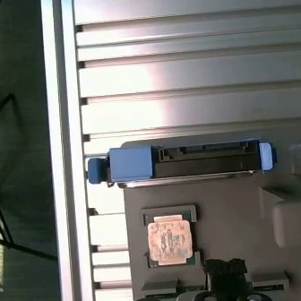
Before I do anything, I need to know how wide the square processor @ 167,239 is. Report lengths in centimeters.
4.4 cm
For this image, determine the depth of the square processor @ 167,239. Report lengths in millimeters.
353 mm
